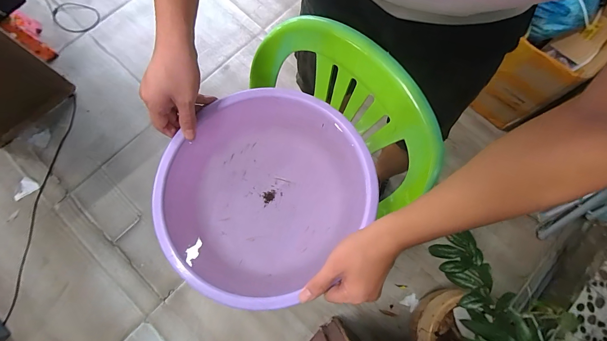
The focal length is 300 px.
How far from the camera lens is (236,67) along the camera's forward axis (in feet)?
4.617

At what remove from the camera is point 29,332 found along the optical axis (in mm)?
1084

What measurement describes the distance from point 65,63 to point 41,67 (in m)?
0.107

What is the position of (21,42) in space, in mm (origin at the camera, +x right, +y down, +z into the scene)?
(-1142, -521, 1226)

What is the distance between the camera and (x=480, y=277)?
579 millimetres

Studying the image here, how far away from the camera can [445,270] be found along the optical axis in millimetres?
593

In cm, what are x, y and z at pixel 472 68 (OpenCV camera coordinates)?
(31.5, -19.1, 56.3)

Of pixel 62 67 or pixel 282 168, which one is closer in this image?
pixel 282 168

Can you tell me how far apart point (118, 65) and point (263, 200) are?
1.310 metres

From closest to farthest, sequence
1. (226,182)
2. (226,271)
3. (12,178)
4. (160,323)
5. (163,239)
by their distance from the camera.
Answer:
(163,239) < (226,271) < (226,182) < (160,323) < (12,178)

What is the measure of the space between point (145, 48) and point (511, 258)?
6.123 feet

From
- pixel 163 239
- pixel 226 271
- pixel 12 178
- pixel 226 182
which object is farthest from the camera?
pixel 12 178

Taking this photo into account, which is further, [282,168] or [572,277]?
[572,277]

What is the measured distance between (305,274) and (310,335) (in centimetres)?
76.7

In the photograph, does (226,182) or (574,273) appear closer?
(226,182)

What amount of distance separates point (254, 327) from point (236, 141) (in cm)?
86.0

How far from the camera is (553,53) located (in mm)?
1149

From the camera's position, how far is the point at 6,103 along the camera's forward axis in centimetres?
112.7

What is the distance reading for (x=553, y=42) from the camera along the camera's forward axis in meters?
1.148

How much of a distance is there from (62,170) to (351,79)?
131.9 centimetres

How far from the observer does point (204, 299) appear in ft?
3.660

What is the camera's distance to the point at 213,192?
51.2cm

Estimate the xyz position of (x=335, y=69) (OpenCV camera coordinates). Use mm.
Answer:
(58, -182, 548)
